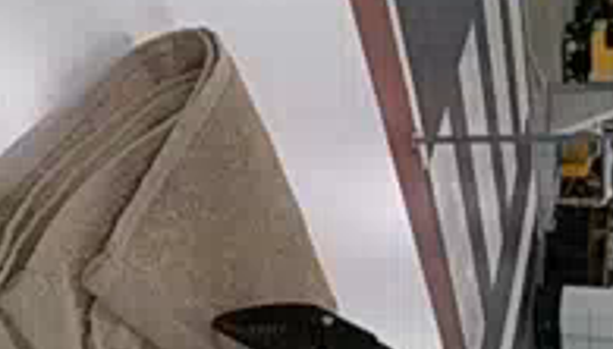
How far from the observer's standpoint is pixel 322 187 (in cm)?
57.1

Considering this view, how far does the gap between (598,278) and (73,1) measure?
9322 mm

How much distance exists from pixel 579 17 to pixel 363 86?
391.12 inches

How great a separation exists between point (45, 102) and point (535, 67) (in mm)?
7585

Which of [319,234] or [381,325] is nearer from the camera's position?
[319,234]

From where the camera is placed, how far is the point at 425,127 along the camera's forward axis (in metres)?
3.963

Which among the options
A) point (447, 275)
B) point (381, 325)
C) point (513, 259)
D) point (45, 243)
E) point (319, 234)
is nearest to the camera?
point (45, 243)

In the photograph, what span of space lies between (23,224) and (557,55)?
30.122ft

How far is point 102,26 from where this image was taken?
33.2 centimetres

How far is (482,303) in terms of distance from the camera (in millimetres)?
5457

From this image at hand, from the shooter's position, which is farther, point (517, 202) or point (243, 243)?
point (517, 202)

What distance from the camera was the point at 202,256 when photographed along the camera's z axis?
1.088 feet

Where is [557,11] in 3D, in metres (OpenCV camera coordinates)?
(2.946, -1.931, 8.865)

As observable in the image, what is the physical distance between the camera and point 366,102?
654mm

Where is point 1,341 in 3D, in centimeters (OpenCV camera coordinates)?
(-11.9, 6.5, 24.8)

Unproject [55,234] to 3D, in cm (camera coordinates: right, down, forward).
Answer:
(-10.4, 2.4, 26.9)

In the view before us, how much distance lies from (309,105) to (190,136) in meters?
0.239

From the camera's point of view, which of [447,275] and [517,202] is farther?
[517,202]

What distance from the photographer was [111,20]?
33.8cm

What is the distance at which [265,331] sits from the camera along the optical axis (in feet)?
1.110

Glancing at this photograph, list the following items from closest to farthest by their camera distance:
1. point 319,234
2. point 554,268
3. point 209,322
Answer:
1. point 209,322
2. point 319,234
3. point 554,268

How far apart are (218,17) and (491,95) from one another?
5313mm

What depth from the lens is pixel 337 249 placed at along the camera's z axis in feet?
1.984
